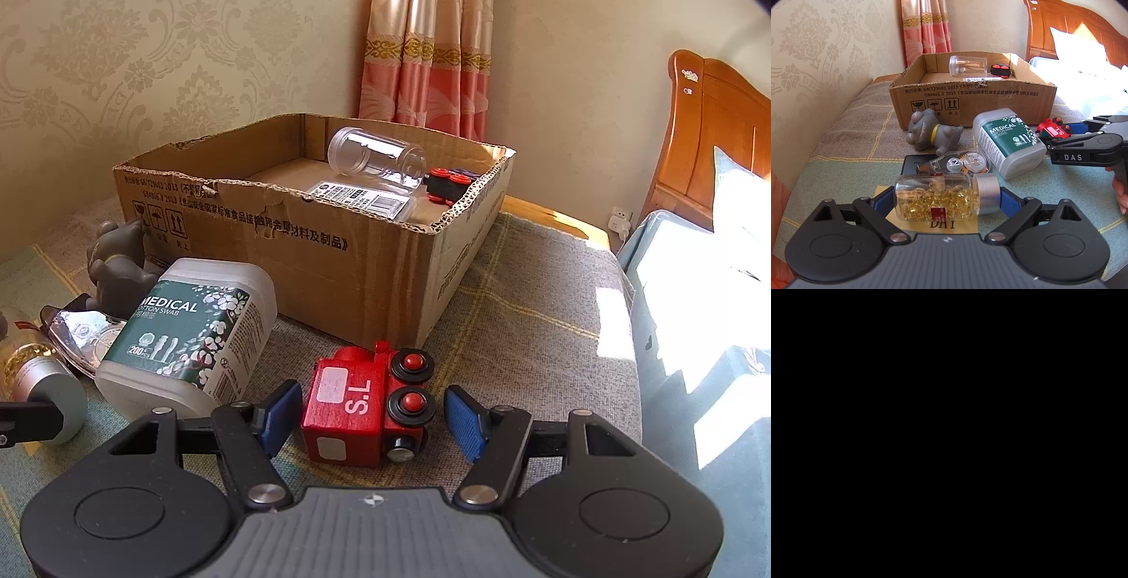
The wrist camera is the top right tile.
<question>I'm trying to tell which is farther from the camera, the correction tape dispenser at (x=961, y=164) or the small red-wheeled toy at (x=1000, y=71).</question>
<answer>The small red-wheeled toy</answer>
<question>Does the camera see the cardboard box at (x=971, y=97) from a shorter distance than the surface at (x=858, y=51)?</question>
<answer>Yes</answer>
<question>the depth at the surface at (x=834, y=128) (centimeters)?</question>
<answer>28.1 cm</answer>
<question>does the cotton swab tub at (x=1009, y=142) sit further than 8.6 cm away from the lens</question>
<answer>Yes</answer>
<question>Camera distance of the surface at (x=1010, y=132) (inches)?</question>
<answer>7.3 in</answer>
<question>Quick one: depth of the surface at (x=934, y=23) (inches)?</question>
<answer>31.4 in</answer>
